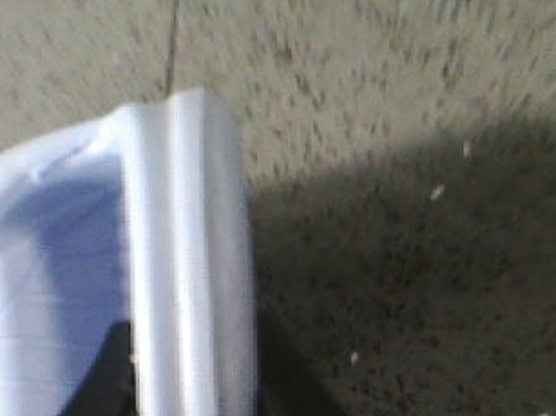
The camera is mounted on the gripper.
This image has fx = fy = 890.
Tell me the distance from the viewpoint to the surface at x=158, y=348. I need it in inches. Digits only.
3.7
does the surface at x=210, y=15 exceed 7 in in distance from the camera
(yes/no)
Yes
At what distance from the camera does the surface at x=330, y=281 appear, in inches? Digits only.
9.1
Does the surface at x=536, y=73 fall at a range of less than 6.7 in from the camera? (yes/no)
No
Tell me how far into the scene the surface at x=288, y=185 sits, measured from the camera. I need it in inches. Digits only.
9.7
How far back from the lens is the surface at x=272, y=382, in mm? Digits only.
95
